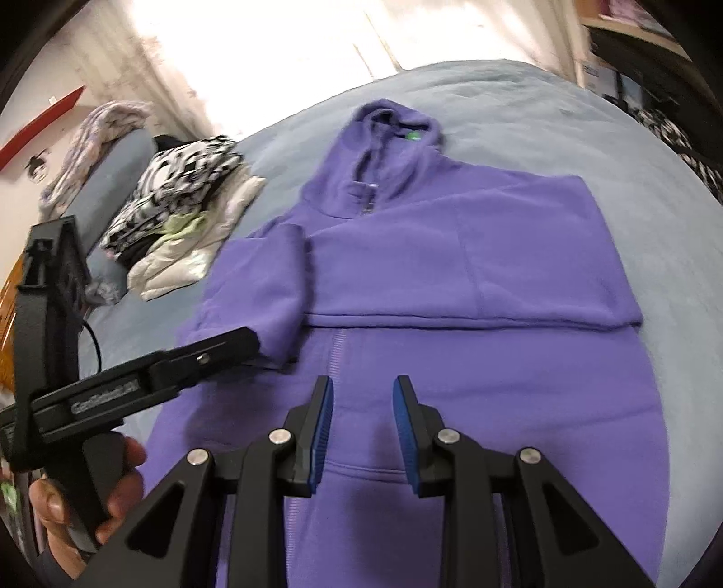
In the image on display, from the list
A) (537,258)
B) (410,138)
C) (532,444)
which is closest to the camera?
(532,444)

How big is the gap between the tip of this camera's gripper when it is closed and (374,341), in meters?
0.093

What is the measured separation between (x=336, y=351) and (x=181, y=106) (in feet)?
5.046

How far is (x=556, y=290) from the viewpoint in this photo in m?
0.178

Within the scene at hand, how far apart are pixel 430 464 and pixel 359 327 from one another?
0.558 feet

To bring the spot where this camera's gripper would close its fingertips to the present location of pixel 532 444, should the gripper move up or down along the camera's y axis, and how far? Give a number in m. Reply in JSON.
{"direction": "down", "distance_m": 0.043}

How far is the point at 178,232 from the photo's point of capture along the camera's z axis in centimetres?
39.6

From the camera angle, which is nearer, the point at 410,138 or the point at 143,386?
the point at 143,386

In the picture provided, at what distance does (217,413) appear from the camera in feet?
0.757

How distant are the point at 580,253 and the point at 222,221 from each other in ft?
1.808

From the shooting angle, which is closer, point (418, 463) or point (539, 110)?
point (418, 463)

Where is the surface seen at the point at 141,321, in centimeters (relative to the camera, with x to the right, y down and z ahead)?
(-48.4, 2.2, 46.2)

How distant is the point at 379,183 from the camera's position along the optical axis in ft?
1.122

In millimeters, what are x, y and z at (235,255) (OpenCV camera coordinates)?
(-185, -81, 368)

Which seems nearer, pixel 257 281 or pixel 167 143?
pixel 257 281

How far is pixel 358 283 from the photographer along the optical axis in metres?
0.257

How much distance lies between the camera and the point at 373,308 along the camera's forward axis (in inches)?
9.29

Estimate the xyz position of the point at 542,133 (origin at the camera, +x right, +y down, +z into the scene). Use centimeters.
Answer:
(29.0, -28.8, 30.7)

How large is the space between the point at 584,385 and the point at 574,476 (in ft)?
0.197

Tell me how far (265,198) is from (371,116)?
0.846 feet

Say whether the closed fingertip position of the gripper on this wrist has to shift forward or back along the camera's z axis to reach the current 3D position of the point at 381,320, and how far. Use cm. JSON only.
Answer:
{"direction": "forward", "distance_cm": 9.7}

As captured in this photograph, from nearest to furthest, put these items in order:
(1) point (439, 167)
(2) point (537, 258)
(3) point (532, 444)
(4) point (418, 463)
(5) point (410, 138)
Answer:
(4) point (418, 463), (3) point (532, 444), (2) point (537, 258), (1) point (439, 167), (5) point (410, 138)

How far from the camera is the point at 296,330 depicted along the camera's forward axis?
0.789 feet

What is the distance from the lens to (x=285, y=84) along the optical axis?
0.903 m

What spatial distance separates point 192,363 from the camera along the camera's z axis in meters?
0.106

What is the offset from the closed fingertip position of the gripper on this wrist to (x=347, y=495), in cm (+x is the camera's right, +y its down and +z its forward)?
(-1.1, 8.1, 1.9)

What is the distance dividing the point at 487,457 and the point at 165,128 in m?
1.794
